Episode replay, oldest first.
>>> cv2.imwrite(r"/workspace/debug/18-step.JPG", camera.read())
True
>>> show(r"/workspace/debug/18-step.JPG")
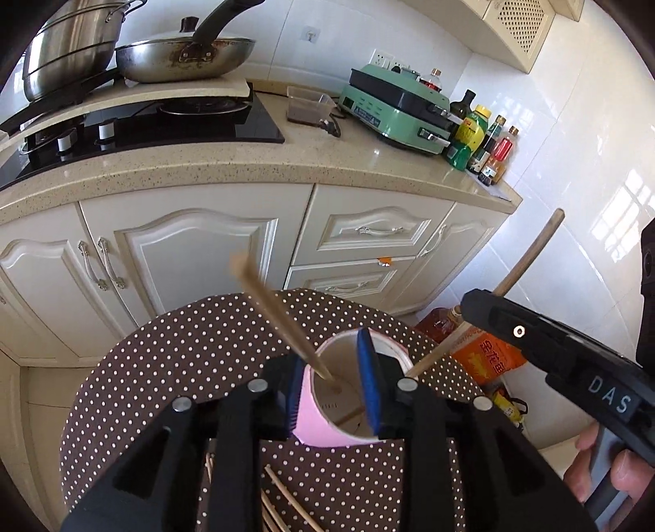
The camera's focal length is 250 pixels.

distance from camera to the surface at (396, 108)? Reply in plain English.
In this image, the depth of the surface at (396, 108) is roughly 49.5 centimetres.
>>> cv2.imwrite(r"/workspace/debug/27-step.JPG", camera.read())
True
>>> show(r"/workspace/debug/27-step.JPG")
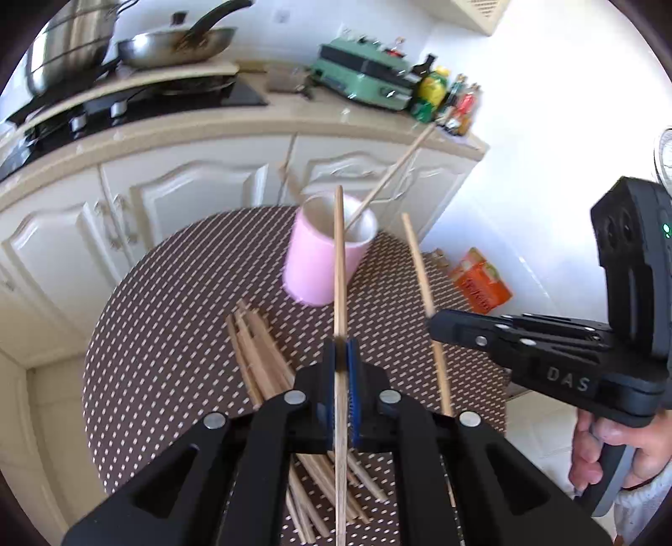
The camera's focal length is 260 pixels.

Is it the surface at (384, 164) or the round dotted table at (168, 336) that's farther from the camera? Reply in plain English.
Between the round dotted table at (168, 336) and the surface at (384, 164), the one that lies farther from the camera is the surface at (384, 164).
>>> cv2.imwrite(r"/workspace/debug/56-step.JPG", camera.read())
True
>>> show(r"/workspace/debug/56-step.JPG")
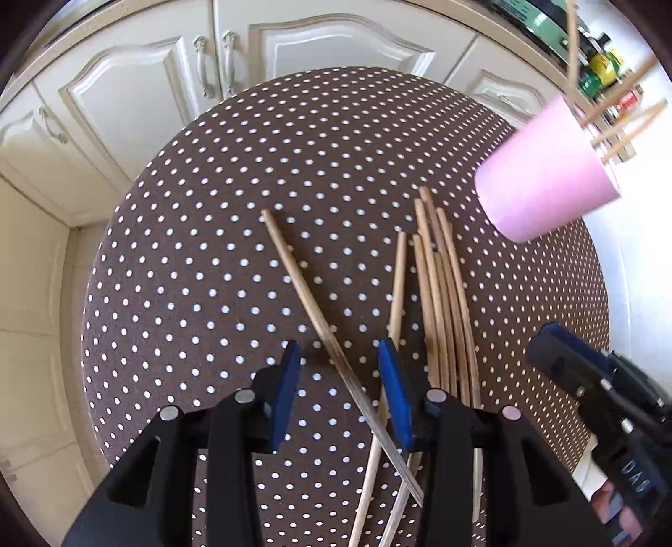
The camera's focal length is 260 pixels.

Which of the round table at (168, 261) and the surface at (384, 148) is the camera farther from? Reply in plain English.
In terms of distance to the camera, between the round table at (168, 261) and the surface at (384, 148) the larger belongs to the surface at (384, 148).
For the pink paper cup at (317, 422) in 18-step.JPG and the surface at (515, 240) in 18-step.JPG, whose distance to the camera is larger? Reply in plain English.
Depth comparison of the pink paper cup at (317, 422) in 18-step.JPG and the surface at (515, 240) in 18-step.JPG: the farther is the surface at (515, 240) in 18-step.JPG.
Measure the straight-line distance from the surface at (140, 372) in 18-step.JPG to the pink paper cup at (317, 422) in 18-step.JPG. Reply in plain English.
A string stretched from the surface at (140, 372) in 18-step.JPG to the pink paper cup at (317, 422) in 18-step.JPG would measure 18.9 centimetres.
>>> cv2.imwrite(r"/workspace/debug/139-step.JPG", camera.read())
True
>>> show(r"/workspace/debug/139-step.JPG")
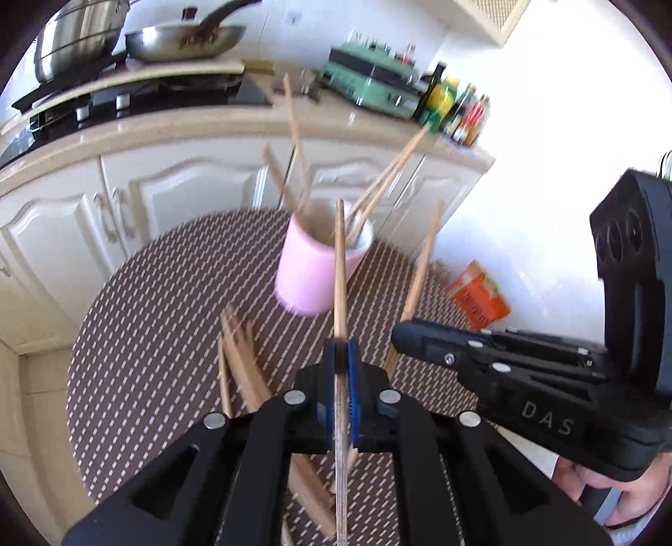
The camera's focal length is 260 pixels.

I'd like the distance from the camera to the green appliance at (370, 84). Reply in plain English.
The distance from the camera to the green appliance at (370, 84) is 55.4 centimetres.
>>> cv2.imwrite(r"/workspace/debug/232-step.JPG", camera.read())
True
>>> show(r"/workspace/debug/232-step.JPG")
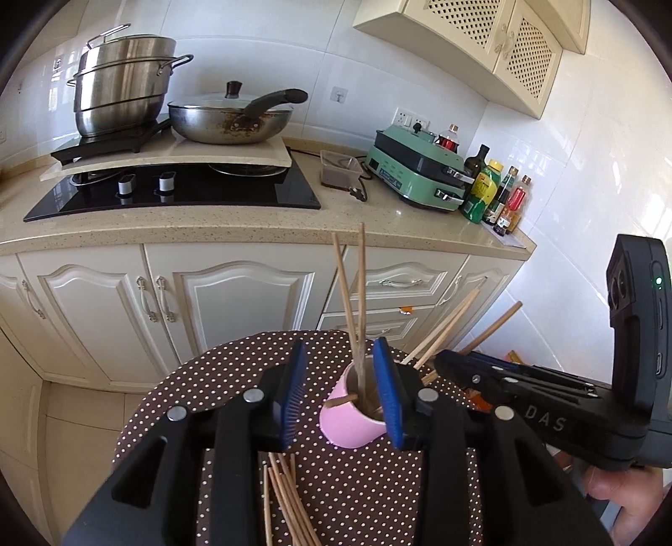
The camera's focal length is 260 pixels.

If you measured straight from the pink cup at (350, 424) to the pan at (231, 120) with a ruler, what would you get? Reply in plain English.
The direct distance between the pink cup at (350, 424) and the pan at (231, 120) works out to 53.3 centimetres.
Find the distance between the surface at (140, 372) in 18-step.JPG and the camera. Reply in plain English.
The camera sees the surface at (140, 372) in 18-step.JPG at a depth of 18.4 centimetres.
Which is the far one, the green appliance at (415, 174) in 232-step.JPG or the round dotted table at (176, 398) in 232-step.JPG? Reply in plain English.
Of the green appliance at (415, 174) in 232-step.JPG and the round dotted table at (176, 398) in 232-step.JPG, the more distant from the viewpoint is the green appliance.
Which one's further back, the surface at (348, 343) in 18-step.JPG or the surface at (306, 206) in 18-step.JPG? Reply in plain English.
For the surface at (348, 343) in 18-step.JPG versus the surface at (306, 206) in 18-step.JPG, the deeper object is the surface at (306, 206) in 18-step.JPG.
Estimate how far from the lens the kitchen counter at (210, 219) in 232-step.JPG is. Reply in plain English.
The scene depth at the kitchen counter at (210, 219) in 232-step.JPG is 40.1 centimetres.
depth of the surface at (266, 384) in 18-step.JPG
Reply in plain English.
The surface at (266, 384) in 18-step.JPG lies at roughly 8.0 centimetres from the camera.
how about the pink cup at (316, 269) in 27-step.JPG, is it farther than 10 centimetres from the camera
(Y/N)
Y
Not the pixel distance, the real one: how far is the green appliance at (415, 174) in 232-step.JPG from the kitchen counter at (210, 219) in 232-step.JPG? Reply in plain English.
Measured in 3D, the distance from the green appliance at (415, 174) in 232-step.JPG to the kitchen counter at (210, 219) in 232-step.JPG is 52.6 centimetres.
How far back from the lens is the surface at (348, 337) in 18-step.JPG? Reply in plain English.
The distance between the lens and the surface at (348, 337) in 18-step.JPG is 17.1 centimetres.
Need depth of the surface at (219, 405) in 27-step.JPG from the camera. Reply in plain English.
Relative to the camera, the surface at (219, 405) in 27-step.JPG sits at a depth of 21.3 centimetres.
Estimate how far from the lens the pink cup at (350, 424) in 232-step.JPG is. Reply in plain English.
The camera is separated from the pink cup at (350, 424) in 232-step.JPG by 22.9 centimetres.
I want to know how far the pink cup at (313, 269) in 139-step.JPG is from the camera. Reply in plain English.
The distance between the camera and the pink cup at (313, 269) in 139-step.JPG comes out to 23.7 centimetres.
